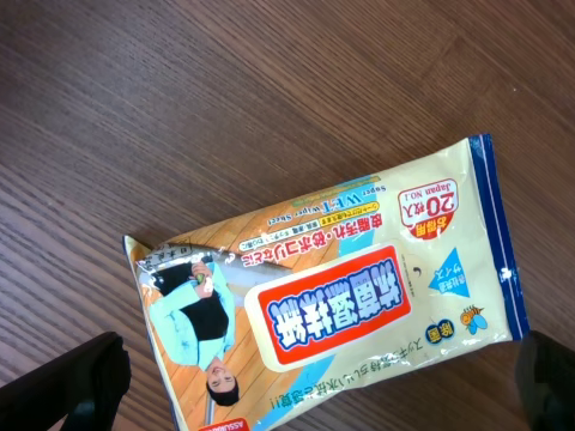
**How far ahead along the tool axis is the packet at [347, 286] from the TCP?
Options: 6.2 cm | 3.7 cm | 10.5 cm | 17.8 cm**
10.5 cm

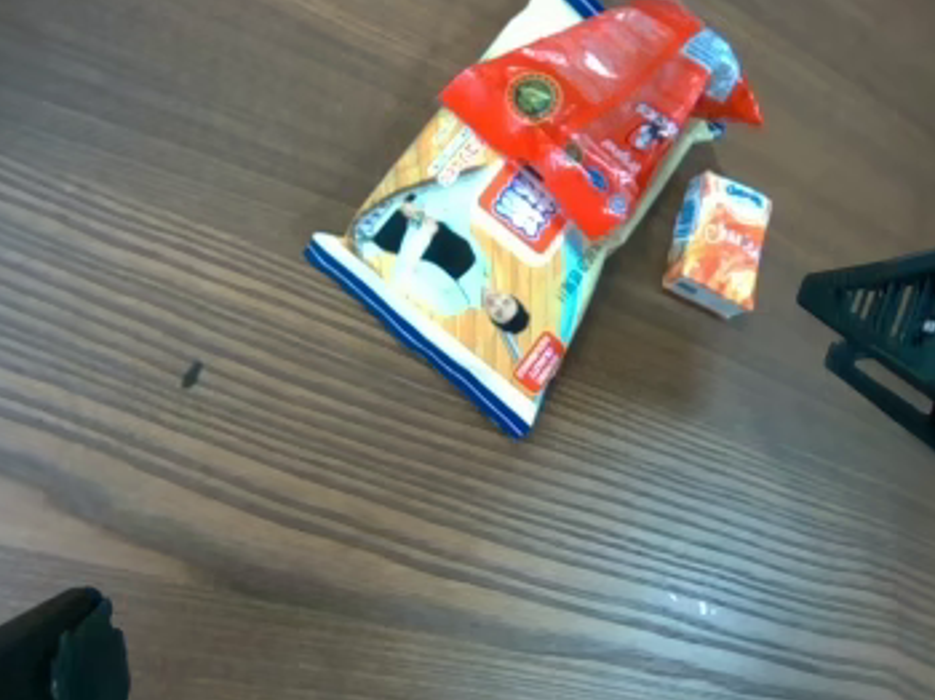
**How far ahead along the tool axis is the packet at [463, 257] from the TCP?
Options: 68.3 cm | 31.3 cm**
31.3 cm

